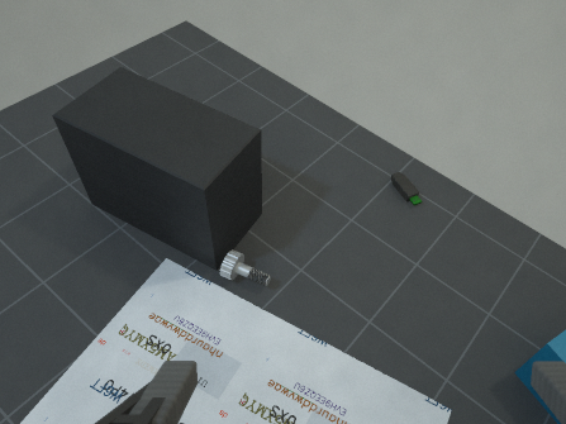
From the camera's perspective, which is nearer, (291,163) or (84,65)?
(291,163)

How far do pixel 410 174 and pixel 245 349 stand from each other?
20.0 cm

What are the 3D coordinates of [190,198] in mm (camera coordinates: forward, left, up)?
(287, 53, 8)

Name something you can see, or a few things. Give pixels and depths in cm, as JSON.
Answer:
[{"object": "bolt", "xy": [238, 268], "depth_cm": 32.8}, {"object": "plug", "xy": [405, 187], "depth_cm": 38.2}]

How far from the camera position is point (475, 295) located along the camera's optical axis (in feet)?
1.094

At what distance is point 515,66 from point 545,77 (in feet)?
0.377

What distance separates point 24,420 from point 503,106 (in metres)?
1.708

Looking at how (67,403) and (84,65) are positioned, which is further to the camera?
(84,65)

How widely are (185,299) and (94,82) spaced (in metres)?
0.242

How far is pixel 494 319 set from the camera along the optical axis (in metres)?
0.322

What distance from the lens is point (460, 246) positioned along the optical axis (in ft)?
1.177

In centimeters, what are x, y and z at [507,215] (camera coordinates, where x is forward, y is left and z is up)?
(37.8, -18.0, -0.3)

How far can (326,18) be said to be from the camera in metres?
1.937

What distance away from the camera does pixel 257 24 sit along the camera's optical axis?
6.193 feet

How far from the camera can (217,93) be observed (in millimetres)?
457

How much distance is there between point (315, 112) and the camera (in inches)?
17.55

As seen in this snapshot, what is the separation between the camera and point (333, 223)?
369mm
